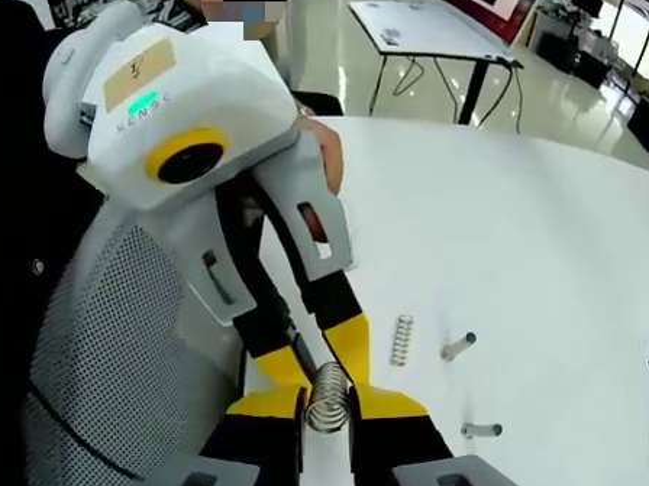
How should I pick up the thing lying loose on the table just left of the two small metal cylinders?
Gently, without squashing or stretching it
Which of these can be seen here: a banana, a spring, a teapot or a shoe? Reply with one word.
Spring
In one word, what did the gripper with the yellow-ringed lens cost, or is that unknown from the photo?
Unknown
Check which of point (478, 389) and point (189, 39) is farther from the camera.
point (478, 389)
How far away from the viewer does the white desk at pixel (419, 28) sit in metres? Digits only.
0.463
